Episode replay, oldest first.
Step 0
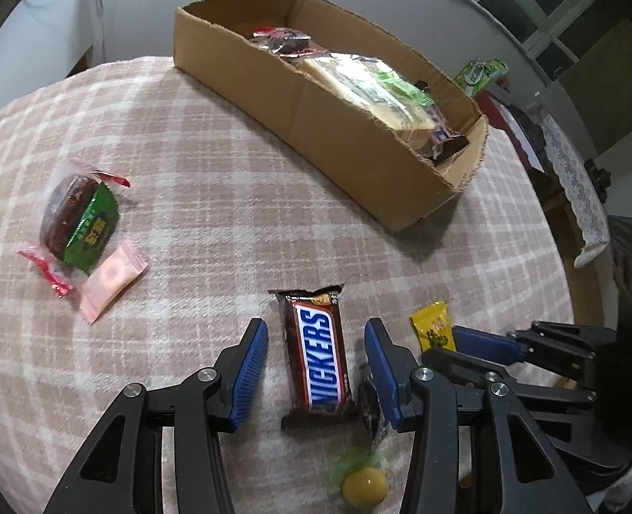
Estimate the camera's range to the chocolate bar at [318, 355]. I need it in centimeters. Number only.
11.2
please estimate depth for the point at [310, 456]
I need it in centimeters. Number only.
11.1
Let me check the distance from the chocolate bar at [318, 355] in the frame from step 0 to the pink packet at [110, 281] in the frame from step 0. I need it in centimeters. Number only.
11.4
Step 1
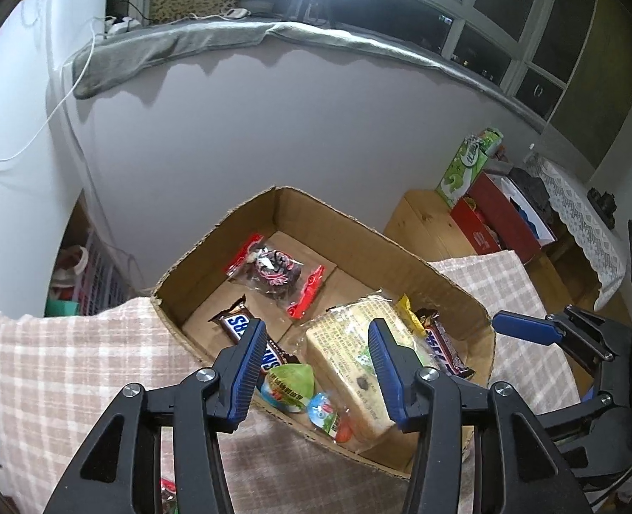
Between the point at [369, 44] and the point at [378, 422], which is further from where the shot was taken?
point at [369, 44]
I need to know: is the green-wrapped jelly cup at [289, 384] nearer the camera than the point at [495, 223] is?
Yep.
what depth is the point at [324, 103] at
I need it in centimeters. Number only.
51.1
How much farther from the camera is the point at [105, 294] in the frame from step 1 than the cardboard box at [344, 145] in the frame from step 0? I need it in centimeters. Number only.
44.5
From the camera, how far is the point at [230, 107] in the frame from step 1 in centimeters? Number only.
45.6
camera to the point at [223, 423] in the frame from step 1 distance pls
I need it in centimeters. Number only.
6.3
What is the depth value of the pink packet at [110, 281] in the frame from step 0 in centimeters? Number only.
10.6
